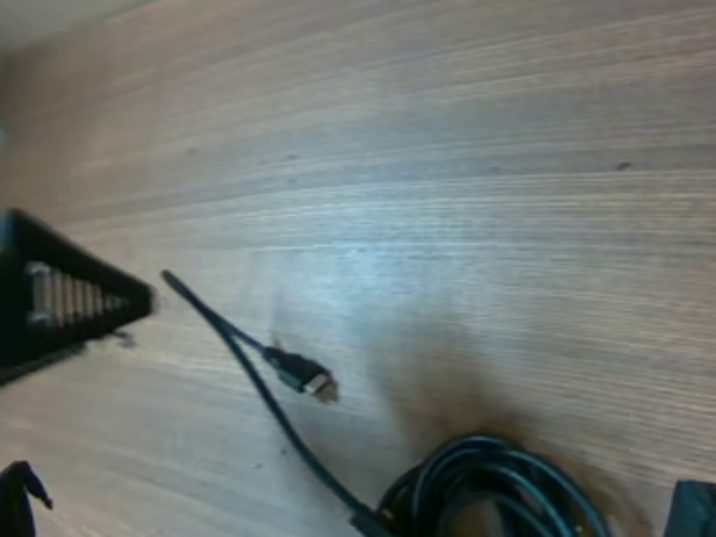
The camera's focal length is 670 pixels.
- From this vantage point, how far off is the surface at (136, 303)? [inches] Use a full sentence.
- The surface at (136, 303) sits 12.2 inches from the camera.
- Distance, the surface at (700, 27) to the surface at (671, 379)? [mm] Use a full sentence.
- The surface at (671, 379) lies at a distance from the surface at (700, 27) of about 186 millimeters.
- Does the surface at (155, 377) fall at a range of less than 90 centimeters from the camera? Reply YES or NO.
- YES
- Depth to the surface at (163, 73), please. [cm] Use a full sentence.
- The distance between the lens and the surface at (163, 73) is 66.7 centimeters.
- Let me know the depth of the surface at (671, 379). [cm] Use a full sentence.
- In camera coordinates, the surface at (671, 379) has a depth of 30.5 centimeters.
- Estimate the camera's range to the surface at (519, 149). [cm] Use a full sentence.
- The depth of the surface at (519, 149) is 39.0 centimeters.
